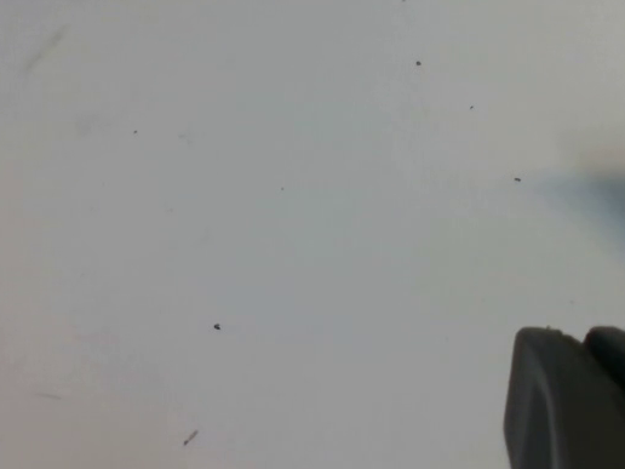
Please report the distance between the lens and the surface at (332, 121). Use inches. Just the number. 14.3
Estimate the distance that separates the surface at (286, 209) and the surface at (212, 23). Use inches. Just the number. 6.1
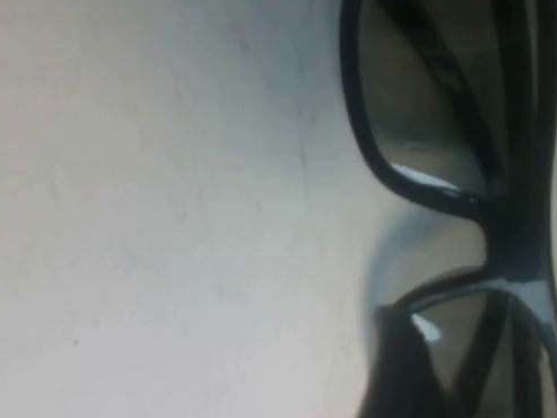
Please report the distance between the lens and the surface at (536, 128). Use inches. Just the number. 6.8
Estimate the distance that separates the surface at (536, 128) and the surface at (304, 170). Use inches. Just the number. 2.3
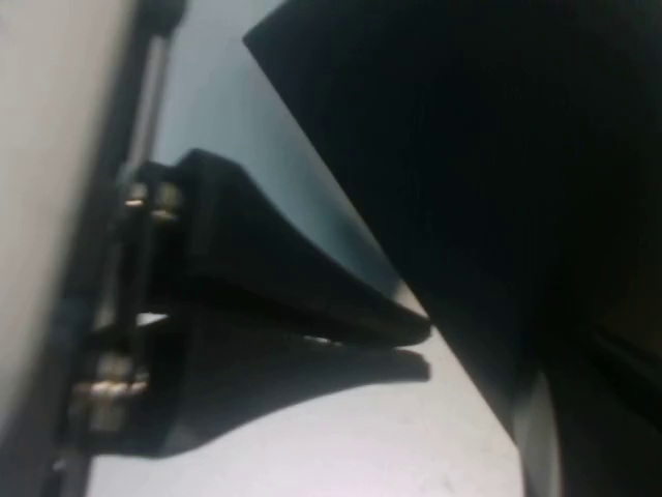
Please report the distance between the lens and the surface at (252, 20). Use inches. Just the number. 7.0
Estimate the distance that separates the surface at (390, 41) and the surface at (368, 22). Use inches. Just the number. 0.3
